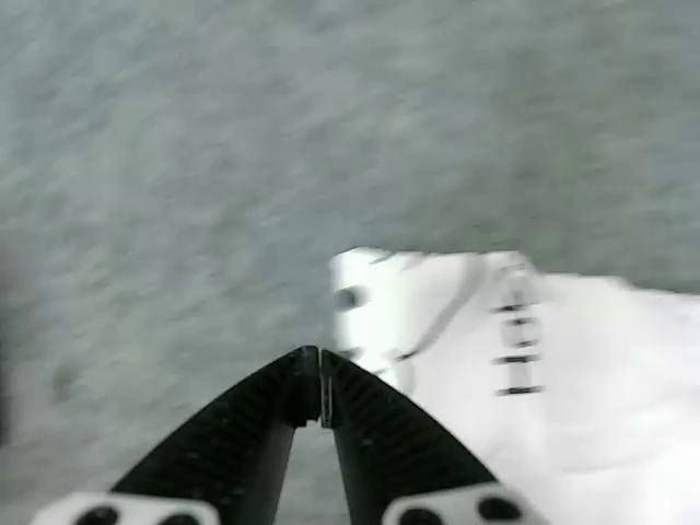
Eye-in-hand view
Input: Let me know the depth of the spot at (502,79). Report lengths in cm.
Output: 22.7 centimetres.
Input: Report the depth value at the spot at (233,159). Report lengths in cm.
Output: 21.5 centimetres.
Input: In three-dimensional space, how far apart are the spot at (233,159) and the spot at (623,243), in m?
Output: 0.180 metres.
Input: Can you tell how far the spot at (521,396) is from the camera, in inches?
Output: 8.1 inches.
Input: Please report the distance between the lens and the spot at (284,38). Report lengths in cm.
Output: 21.9 centimetres.
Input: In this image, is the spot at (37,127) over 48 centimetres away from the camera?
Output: No.
